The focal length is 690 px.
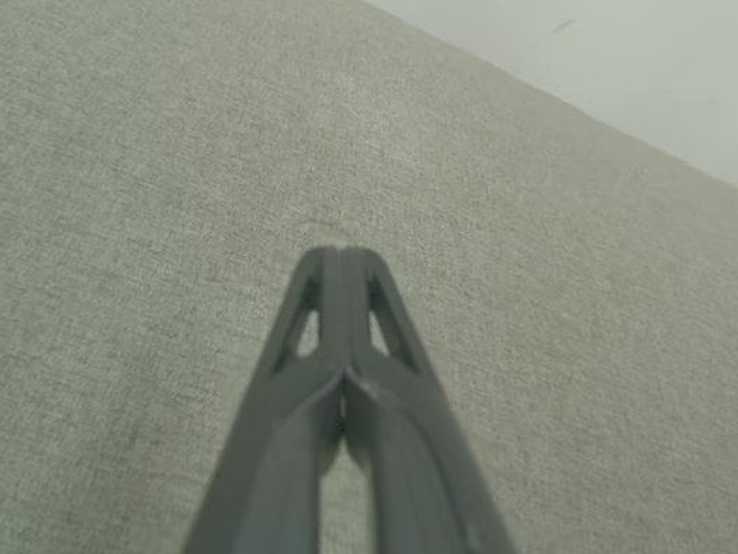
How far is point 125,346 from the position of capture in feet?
0.570

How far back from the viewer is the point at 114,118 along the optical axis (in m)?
0.221

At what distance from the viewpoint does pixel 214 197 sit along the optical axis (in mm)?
219

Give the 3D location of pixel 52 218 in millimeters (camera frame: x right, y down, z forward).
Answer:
(-90, -17, 186)

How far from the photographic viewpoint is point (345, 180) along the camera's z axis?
256mm

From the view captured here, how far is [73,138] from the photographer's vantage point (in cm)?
20.7

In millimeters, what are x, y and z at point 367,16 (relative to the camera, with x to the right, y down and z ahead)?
(-1, -150, 388)

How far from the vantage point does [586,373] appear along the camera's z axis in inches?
9.89

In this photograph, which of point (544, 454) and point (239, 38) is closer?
point (544, 454)

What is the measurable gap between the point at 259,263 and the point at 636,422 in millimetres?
144

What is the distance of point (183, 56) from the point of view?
260 millimetres

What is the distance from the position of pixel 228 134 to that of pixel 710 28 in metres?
0.552

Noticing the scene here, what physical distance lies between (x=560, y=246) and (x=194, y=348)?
0.176 m

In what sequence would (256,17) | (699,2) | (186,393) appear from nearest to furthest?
(186,393), (256,17), (699,2)

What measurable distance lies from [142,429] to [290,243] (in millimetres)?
81

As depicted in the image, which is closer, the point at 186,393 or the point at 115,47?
the point at 186,393

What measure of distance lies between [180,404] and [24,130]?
10.1 centimetres

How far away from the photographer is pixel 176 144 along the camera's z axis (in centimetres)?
22.6

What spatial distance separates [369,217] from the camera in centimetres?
24.8

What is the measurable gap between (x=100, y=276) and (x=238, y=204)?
0.179ft

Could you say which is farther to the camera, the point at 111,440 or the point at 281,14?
the point at 281,14

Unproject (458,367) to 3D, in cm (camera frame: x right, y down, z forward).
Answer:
(2.8, 2.9, 22.2)

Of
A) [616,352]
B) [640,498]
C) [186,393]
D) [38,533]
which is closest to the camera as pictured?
[38,533]
